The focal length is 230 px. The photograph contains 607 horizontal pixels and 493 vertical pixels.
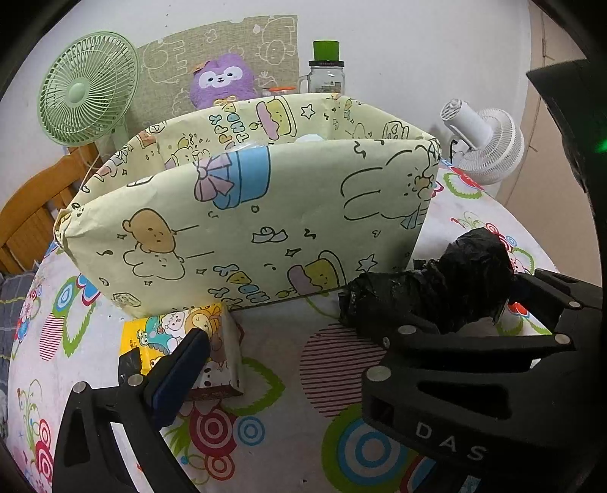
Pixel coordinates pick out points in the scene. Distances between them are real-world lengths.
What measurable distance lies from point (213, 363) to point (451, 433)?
101 millimetres

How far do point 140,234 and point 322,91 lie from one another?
1.490ft

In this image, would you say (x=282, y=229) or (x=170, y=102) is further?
(x=170, y=102)

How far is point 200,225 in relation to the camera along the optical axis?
0.275 ft

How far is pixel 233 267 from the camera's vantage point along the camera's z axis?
10.7 cm

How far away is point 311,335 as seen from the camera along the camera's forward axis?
0.437ft

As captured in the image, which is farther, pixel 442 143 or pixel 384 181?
pixel 442 143

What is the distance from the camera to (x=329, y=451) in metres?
0.089

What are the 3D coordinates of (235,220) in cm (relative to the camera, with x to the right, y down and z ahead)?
(-2.8, -1.7, 8.8)

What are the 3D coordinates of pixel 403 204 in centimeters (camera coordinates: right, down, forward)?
(4.8, -3.0, 10.5)

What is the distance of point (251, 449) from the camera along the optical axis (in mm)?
90

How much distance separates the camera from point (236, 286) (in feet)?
0.392

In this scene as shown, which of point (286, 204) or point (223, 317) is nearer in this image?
point (286, 204)

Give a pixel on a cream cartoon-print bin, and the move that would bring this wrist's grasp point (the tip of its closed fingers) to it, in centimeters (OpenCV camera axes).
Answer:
[247, 234], offset (-2.4, -4.7, -3.5)

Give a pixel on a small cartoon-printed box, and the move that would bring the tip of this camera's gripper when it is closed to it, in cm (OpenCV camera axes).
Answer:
(216,341), offset (-4.4, 0.3, -2.5)

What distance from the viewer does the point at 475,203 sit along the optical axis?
22.3 centimetres

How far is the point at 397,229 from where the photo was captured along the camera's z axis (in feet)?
0.388

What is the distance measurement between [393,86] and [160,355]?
2.500 feet

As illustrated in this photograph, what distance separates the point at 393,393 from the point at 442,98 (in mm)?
879
